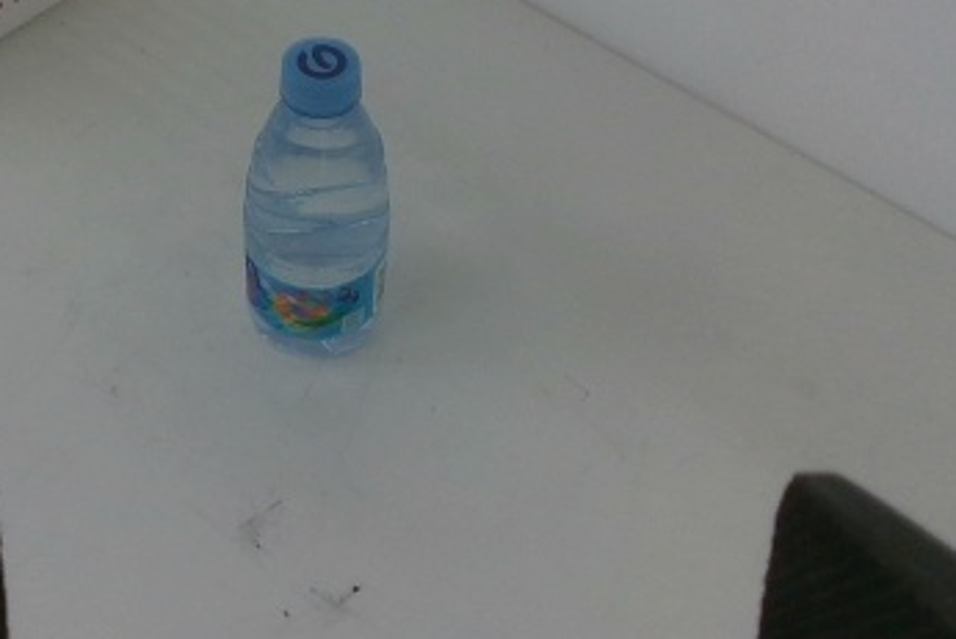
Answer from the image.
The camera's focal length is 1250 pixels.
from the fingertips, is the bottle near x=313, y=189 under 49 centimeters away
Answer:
yep
